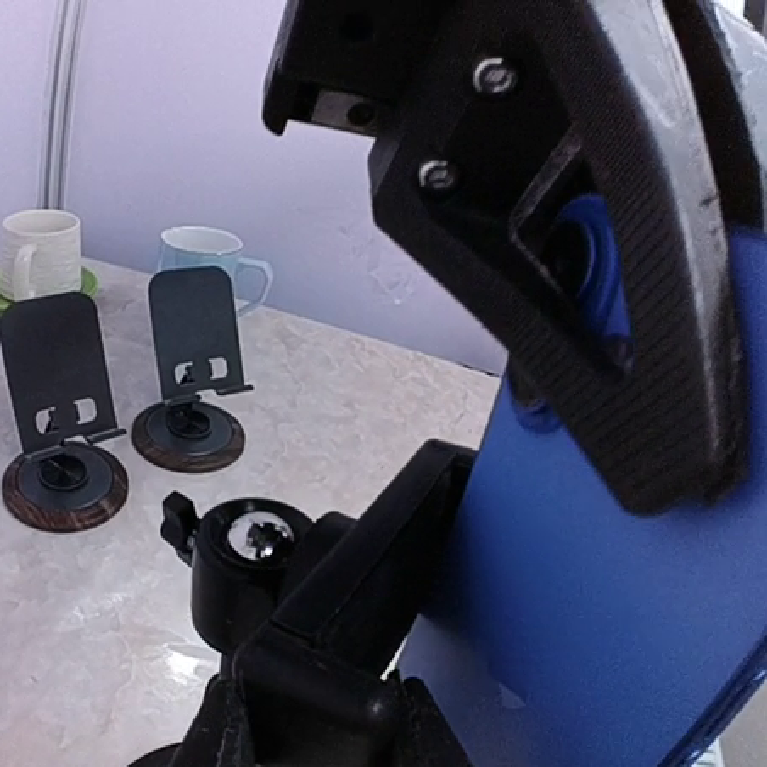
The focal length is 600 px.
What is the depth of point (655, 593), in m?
0.062
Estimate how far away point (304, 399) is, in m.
0.578
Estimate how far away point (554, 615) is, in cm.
8.0
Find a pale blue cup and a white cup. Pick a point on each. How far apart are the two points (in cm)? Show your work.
Pale blue cup: at (190, 246), depth ~ 58.3 cm
White cup: at (43, 238), depth ~ 57.4 cm
Offset across the image ~ 16.2 cm
Depth offset = 58.3 - 57.4 = 0.9 cm
Distance = sqrt(offset across the image**2 + depth offset**2) = sqrt(16.2**2 + 0.9**2) = 16.2 cm
